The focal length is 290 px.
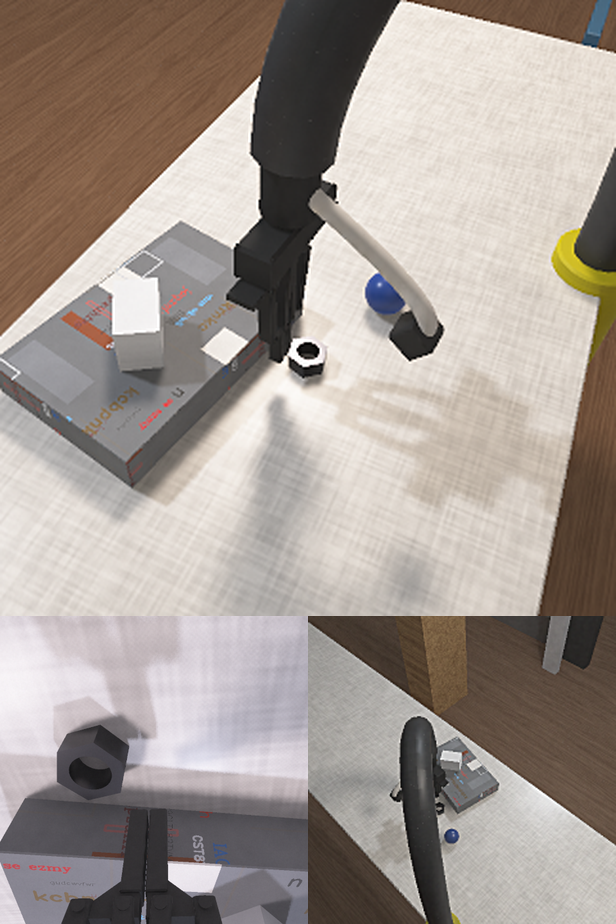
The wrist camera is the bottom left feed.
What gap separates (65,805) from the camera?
17.7cm

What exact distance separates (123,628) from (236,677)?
0.175ft

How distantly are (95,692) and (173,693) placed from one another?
3.6cm

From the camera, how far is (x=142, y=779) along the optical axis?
0.17m

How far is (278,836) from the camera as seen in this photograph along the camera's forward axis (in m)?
0.17

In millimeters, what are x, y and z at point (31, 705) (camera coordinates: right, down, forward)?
(-58, -31, 143)

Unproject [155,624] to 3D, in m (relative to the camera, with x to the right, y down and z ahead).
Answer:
(0.001, -0.059, 0.118)

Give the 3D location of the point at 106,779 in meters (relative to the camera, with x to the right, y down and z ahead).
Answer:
(-0.025, 0.005, 0.155)

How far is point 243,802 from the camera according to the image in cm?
17.6

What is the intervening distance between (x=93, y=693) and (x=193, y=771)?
6.7 cm

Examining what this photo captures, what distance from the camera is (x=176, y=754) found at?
0.16m

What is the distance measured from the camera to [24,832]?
0.16 meters

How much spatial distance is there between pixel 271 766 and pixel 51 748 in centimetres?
12.0

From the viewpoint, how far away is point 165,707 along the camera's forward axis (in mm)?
140

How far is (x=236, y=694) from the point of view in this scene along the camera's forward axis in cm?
13.4

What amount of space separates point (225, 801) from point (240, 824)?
17 millimetres

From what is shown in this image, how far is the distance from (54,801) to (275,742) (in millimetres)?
131

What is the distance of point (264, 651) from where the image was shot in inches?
4.78
